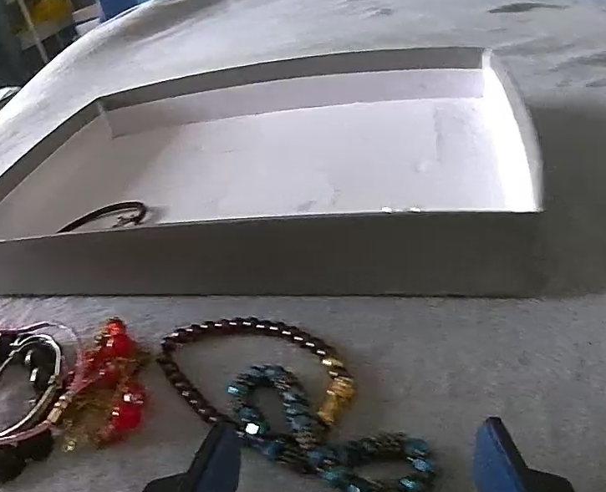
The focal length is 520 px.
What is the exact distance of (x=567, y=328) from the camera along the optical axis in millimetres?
155

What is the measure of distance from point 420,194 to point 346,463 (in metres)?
0.138

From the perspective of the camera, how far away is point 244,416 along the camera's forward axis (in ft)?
0.488

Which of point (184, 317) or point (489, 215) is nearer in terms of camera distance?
point (489, 215)

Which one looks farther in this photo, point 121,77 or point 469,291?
point 121,77

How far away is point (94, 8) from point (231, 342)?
6.831 ft

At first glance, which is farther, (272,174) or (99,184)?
(99,184)

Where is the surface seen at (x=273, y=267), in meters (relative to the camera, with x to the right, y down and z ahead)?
(-0.011, 0.008, 0.185)

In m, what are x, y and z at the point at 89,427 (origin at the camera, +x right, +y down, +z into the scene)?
(-0.075, 0.060, 0.158)

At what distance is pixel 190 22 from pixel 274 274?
0.668 metres

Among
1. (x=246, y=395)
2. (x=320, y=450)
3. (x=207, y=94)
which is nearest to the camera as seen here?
(x=320, y=450)

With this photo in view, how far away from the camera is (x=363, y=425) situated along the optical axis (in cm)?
14.3

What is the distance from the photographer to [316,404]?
0.153 metres

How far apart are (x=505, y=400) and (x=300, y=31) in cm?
50.7

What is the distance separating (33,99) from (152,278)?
1.617ft

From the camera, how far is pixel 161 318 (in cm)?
20.1

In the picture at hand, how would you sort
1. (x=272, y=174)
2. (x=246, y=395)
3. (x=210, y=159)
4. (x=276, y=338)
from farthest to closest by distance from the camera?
(x=210, y=159)
(x=272, y=174)
(x=276, y=338)
(x=246, y=395)

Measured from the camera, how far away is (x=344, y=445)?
5.38 inches

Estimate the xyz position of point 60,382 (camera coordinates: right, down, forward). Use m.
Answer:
(-0.089, 0.047, 0.167)

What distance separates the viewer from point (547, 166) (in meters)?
0.241

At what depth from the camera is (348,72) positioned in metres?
0.321

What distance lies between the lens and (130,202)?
0.913ft

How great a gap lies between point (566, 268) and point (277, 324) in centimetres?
11.1
